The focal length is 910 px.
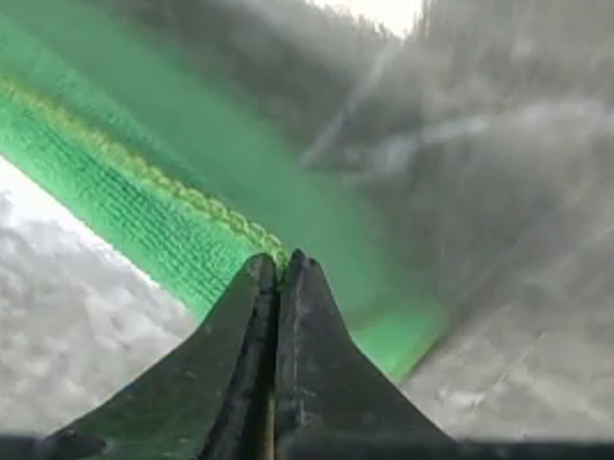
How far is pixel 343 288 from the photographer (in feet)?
1.24

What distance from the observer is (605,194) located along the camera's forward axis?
34.7cm

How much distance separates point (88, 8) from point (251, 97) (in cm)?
8.8

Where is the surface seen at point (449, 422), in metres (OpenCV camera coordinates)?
(0.059, 0.078, 0.377)

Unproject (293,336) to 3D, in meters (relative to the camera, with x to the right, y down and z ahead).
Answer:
(-0.002, 0.013, 0.108)

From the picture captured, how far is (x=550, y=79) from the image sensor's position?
347mm

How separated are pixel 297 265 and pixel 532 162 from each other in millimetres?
234

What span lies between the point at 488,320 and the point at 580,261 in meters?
0.04

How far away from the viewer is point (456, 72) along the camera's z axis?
1.174ft

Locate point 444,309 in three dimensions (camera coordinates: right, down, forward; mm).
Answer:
(56, 32, 372)

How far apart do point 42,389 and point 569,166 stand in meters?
0.26

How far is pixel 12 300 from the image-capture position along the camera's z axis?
434mm

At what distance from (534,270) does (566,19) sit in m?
0.10

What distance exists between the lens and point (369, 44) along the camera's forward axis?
36.7 centimetres

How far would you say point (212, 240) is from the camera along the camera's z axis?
162mm

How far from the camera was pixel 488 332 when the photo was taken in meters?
0.37

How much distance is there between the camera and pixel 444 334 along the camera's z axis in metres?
0.37

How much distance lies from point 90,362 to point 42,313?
3.3cm
